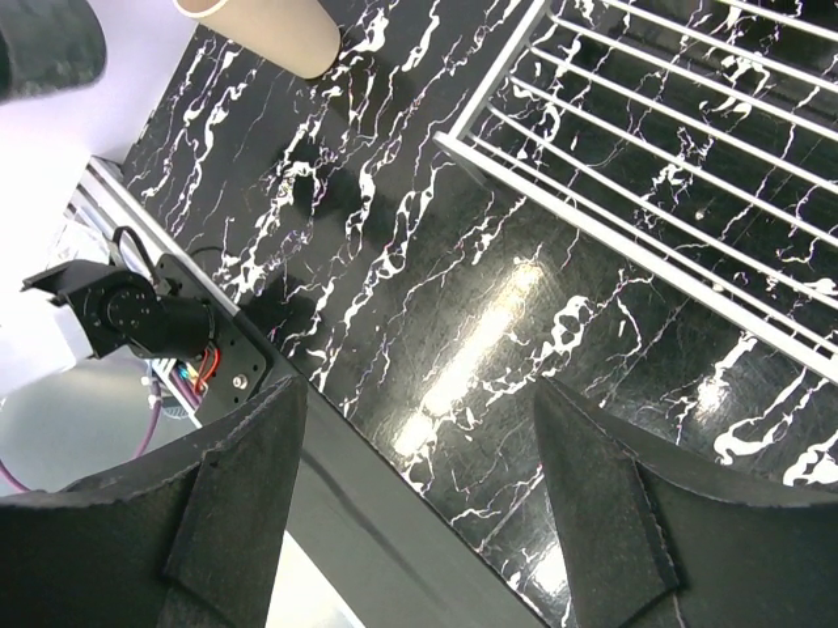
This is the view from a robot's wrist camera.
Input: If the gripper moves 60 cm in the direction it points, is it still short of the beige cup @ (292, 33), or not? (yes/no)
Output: No
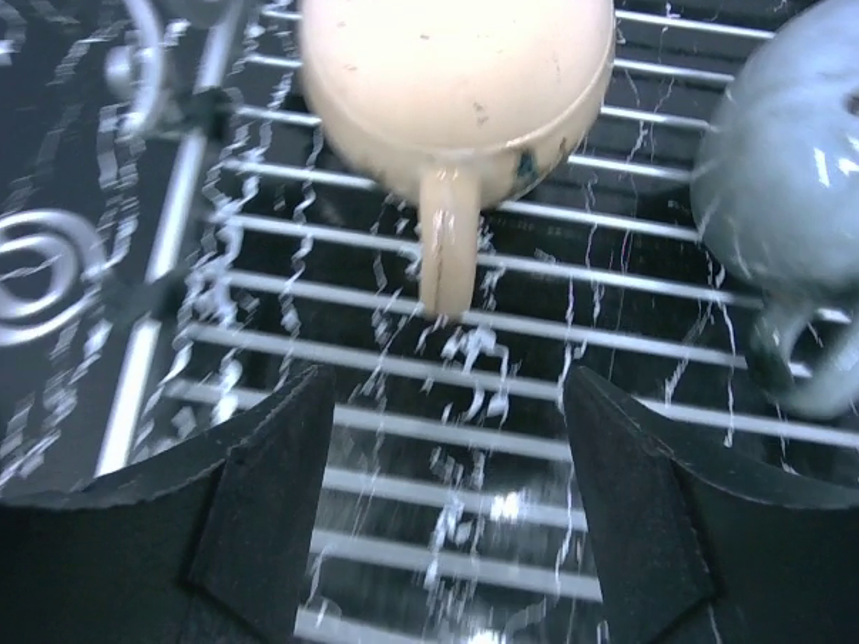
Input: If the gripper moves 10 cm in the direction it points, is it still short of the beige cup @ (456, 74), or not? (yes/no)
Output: No
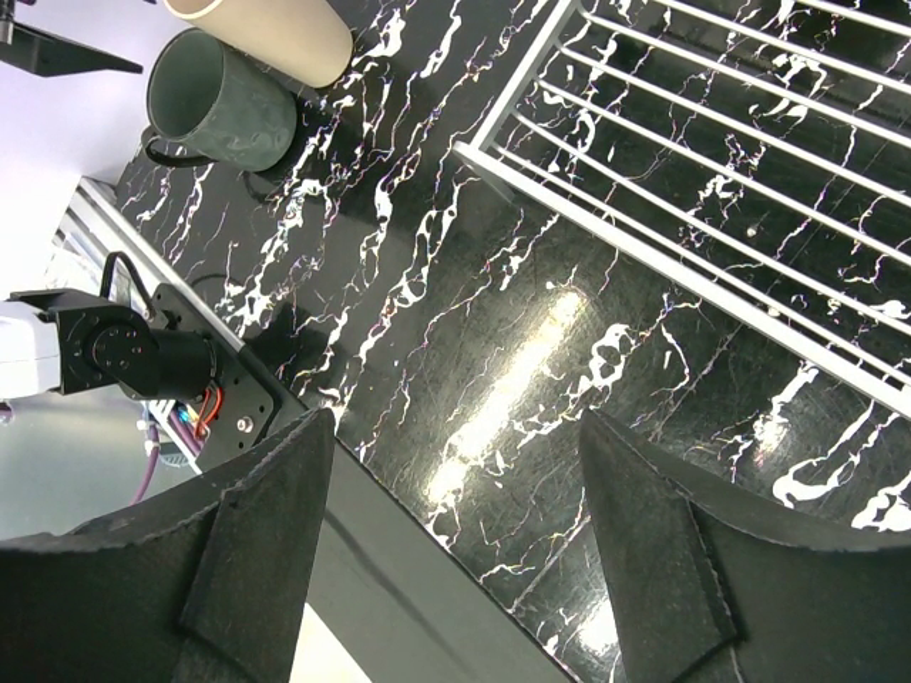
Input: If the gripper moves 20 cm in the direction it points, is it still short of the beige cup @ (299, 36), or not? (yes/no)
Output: Yes
